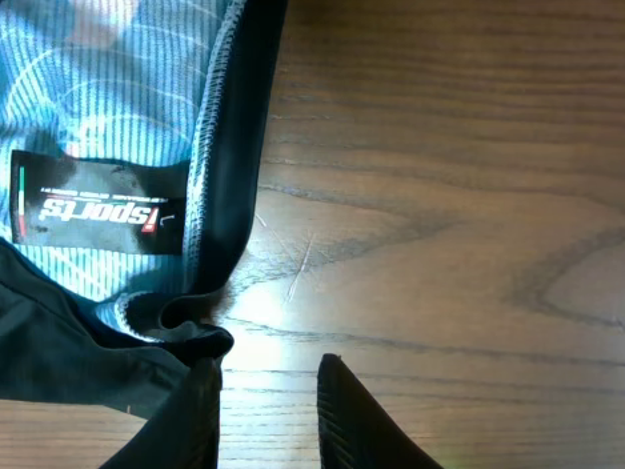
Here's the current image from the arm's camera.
### nearer the camera? the spot at (x=400, y=72) or the spot at (x=571, y=337)
The spot at (x=400, y=72).

### How much farther from the viewer is the spot at (x=416, y=172) than the spot at (x=180, y=424)?
112 mm.

### Depth-wise, how much farther is the spot at (x=355, y=305) than the spot at (x=60, y=279)?
51 mm.

### What's the z-distance of the spot at (x=28, y=129) from the camera?
123 mm.

### Estimate the real-world distance between the spot at (x=28, y=129) and the spot at (x=416, y=172).
138 mm.

